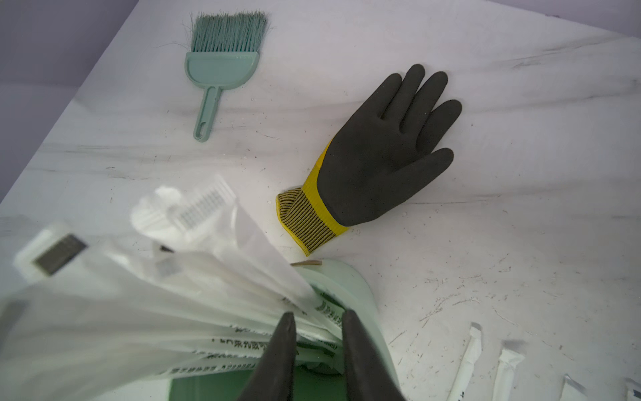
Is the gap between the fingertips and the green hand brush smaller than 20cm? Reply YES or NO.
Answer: NO
